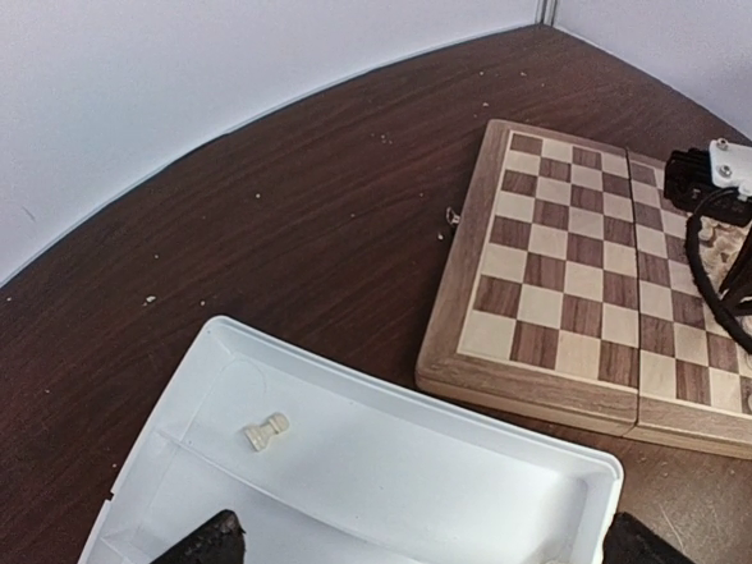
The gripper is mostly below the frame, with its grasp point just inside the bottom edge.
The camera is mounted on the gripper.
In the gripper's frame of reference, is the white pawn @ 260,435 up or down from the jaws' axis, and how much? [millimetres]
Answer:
down by 81
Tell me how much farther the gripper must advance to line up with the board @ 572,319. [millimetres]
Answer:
192
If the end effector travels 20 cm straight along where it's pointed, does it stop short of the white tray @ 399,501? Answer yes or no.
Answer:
no
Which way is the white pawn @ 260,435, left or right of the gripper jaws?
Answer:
left
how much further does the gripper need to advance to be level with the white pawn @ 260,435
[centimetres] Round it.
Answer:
13
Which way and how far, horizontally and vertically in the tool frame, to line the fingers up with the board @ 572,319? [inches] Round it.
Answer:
right by 4, down by 1
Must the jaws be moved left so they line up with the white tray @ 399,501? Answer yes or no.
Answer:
yes
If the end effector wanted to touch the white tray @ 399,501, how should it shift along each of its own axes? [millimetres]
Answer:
left by 15, down by 109, forward by 110
